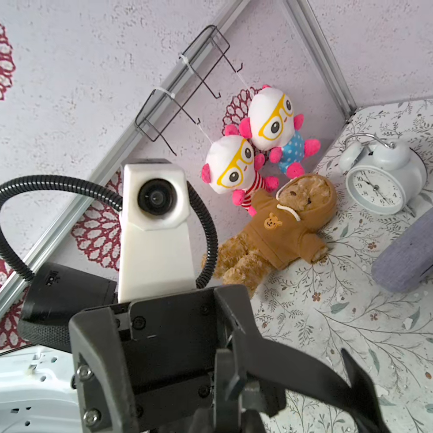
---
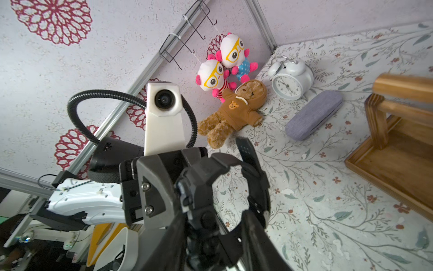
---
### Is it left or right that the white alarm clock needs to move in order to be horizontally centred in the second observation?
Left

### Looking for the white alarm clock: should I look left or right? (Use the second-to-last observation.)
Right

